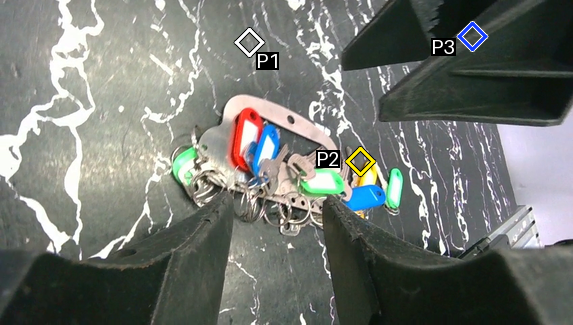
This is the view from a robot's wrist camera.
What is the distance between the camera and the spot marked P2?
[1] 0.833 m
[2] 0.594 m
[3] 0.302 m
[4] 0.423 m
[3] 0.302 m
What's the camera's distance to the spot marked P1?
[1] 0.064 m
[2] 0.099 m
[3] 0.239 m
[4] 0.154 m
[3] 0.239 m
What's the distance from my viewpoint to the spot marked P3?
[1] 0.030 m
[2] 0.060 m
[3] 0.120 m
[3] 0.120 m
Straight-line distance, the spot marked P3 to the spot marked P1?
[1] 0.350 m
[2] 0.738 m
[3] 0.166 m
[3] 0.166 m
